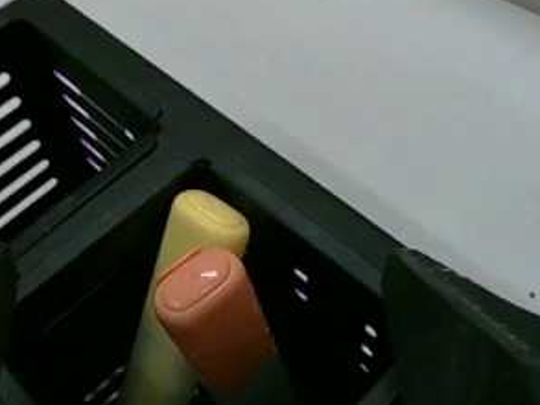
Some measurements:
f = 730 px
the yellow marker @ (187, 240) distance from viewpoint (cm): 19
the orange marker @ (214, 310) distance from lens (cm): 17
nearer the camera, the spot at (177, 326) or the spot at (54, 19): spot at (177, 326)
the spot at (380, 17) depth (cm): 42
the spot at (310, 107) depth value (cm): 38
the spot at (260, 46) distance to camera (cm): 41
